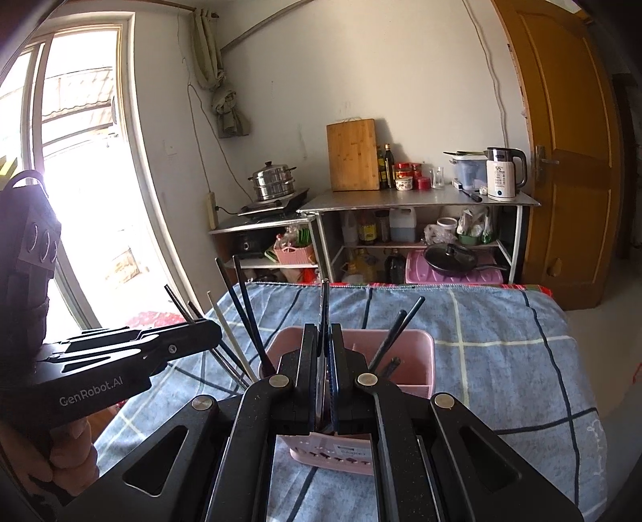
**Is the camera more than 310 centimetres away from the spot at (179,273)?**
No.

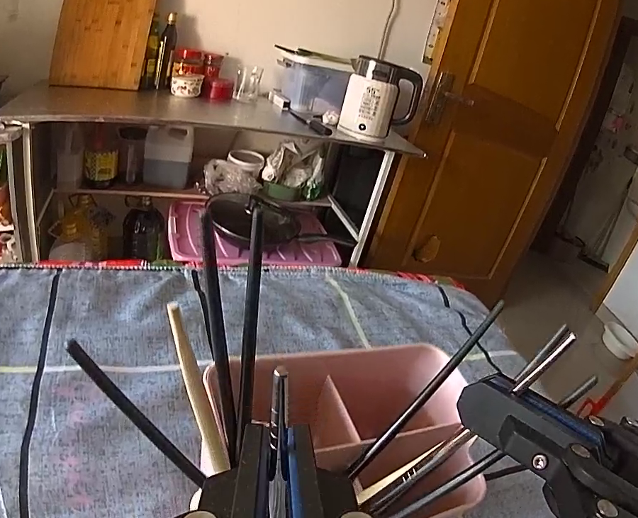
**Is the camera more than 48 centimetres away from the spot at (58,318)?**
No.

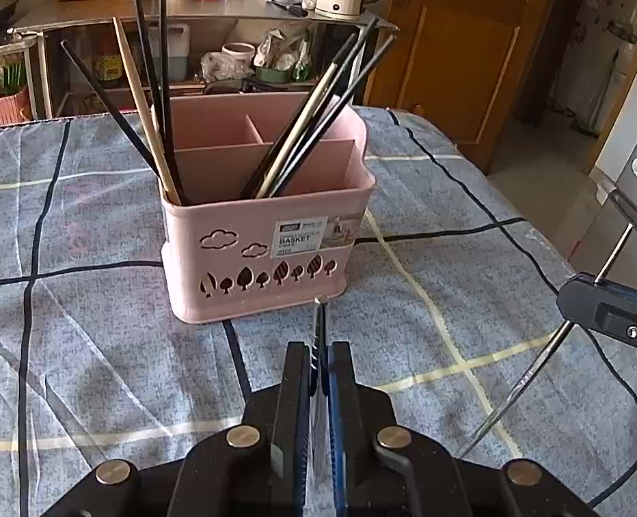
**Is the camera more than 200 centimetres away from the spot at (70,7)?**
No.

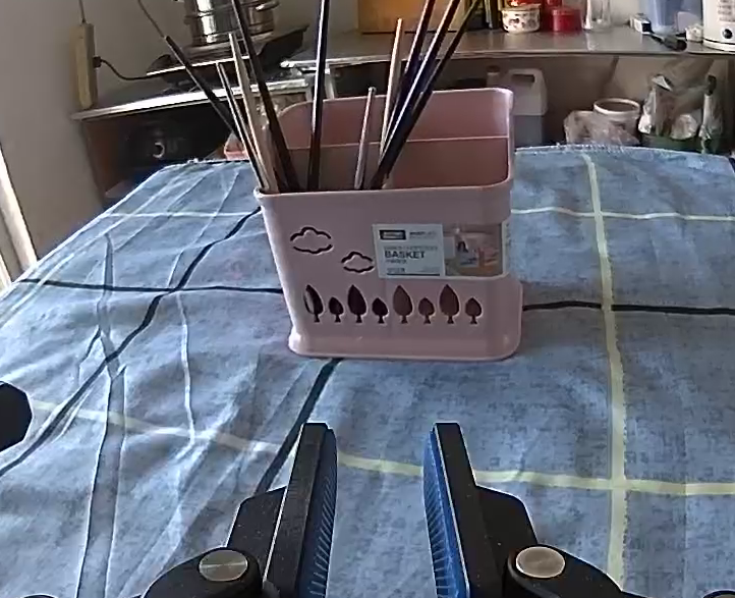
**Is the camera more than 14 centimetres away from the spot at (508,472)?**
Yes.

